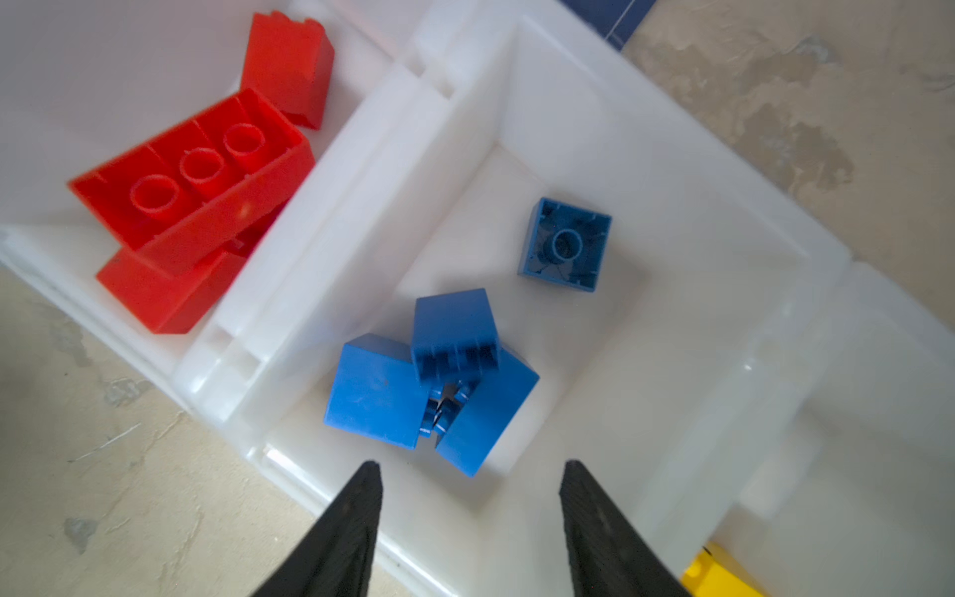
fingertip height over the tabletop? 78 millimeters.
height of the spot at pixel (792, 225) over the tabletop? 82 millimeters.
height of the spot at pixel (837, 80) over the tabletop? 0 millimeters.
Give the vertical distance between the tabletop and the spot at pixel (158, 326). 45 millimeters.
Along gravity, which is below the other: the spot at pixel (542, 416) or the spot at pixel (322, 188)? The spot at pixel (542, 416).
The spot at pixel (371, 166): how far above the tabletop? 80 millimeters.
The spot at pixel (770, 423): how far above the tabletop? 81 millimeters.
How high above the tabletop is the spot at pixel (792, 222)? 82 millimeters.
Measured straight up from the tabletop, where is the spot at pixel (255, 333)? 81 millimeters.
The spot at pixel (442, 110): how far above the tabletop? 80 millimeters.
